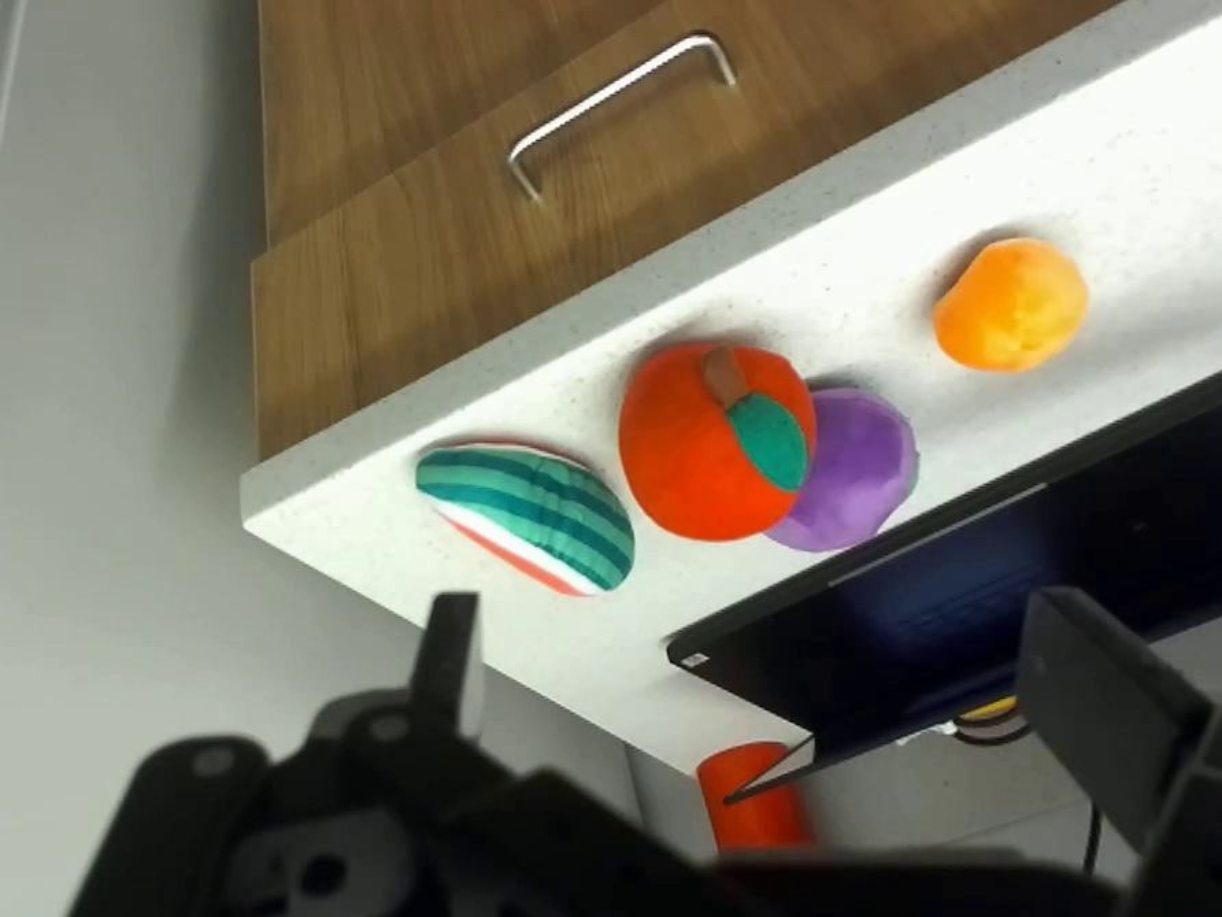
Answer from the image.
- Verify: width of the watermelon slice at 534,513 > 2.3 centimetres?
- yes
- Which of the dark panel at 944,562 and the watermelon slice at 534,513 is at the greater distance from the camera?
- The dark panel is further.
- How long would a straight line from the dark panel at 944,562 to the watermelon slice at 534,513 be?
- Best guess: 27.6 centimetres.
